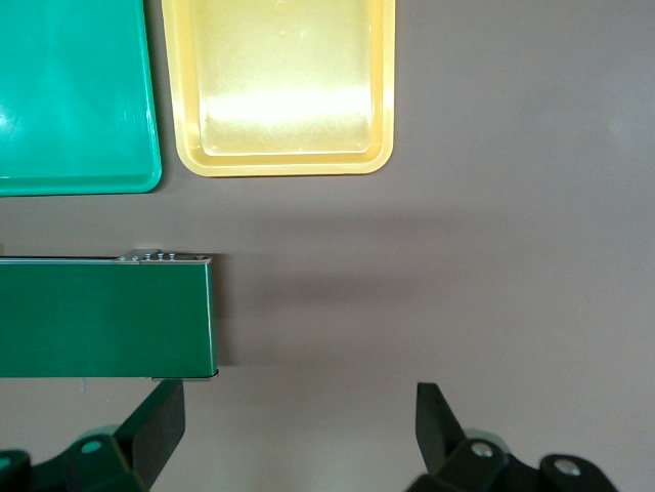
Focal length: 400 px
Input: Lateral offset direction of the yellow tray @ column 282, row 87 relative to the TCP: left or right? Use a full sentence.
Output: Relative to my fingers, the yellow tray @ column 282, row 87 is on my left.
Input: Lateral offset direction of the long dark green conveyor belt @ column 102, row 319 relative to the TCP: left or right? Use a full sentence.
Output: Relative to my fingers, the long dark green conveyor belt @ column 102, row 319 is on my left.
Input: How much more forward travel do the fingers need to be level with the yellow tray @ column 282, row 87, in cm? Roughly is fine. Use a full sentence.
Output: The remaining forward travel before the fingers are even with the yellow tray @ column 282, row 87 is 36 centimetres.
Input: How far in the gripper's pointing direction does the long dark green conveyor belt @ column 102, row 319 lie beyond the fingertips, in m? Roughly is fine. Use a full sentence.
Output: The along-axis distance from the fingertips to the long dark green conveyor belt @ column 102, row 319 works out to 0.32 metres.
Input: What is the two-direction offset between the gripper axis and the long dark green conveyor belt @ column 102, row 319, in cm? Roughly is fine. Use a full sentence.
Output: It's 27 centimetres left and 6 centimetres down in the gripper's frame.
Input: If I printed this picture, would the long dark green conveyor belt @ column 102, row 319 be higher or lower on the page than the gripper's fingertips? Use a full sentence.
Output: In the picture, the long dark green conveyor belt @ column 102, row 319 appears higher than the gripper's fingertips.
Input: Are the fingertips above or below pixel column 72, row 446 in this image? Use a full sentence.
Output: In the image, the fingertips are above pixel column 72, row 446.
